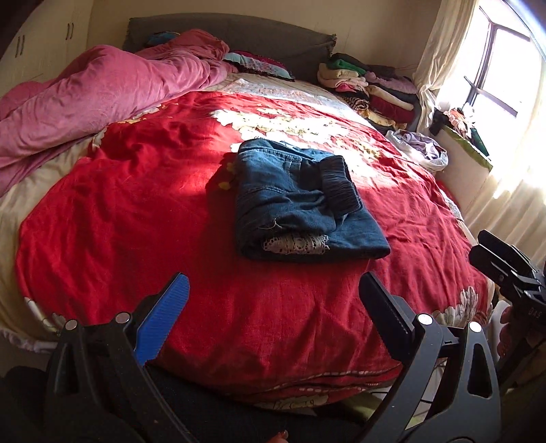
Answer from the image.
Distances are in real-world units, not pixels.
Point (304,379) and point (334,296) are 10 cm apart.
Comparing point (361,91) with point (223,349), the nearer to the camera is point (223,349).
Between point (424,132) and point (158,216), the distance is 219 cm.
